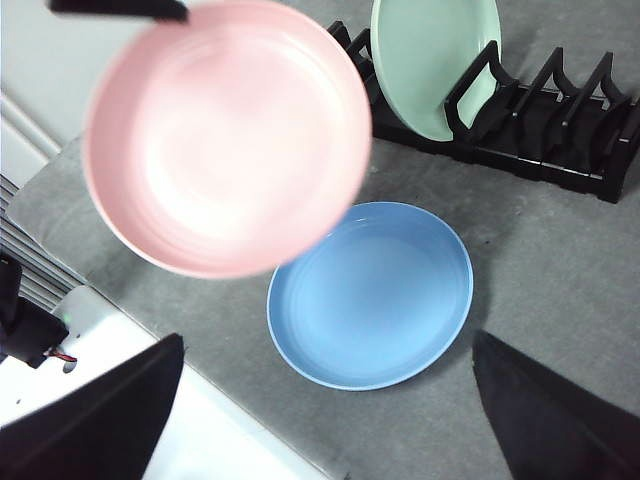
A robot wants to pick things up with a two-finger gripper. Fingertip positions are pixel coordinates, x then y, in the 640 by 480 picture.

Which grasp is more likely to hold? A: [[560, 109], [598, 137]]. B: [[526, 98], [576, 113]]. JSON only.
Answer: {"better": "A", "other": "finger_hits_object"}

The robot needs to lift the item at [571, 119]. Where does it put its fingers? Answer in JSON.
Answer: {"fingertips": [[555, 108], [609, 124]]}

